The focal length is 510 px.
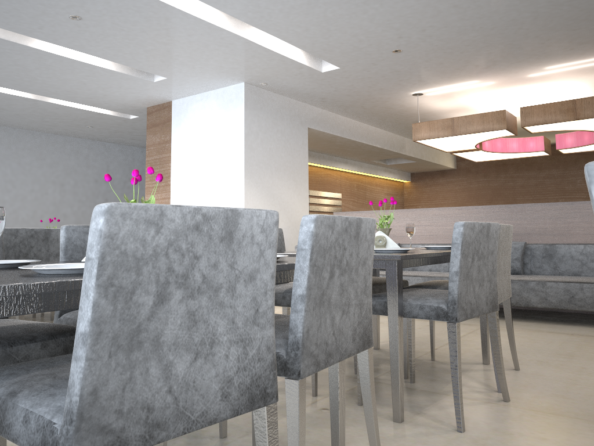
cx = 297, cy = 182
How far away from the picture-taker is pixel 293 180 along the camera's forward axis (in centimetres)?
657

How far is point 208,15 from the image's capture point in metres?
4.29

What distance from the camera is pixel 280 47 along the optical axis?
5053mm

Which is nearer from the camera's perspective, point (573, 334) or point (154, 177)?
point (573, 334)

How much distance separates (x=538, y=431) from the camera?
1.85m

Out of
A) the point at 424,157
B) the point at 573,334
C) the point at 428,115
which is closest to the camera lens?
the point at 573,334

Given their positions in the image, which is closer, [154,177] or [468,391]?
[468,391]

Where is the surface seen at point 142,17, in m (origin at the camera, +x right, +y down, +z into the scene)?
(-1.26, -1.35, 4.19)

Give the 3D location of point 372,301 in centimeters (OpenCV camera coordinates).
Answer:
(32, 50, 215)

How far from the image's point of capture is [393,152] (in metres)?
9.05

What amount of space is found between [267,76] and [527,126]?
295 cm

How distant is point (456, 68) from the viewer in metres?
5.55

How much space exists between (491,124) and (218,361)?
18.4 ft

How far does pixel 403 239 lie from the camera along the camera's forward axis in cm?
571

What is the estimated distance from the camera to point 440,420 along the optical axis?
6.48ft

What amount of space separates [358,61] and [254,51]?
109 cm

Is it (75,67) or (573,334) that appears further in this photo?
(75,67)

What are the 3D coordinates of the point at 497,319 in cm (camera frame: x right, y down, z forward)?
(87, 59, 221)

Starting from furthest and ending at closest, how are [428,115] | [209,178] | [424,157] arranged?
[424,157]
[428,115]
[209,178]

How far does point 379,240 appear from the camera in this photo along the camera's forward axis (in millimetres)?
2592

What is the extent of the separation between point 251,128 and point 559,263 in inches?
137

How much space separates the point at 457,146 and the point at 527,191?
439 centimetres

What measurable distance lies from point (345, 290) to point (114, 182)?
29.5 ft
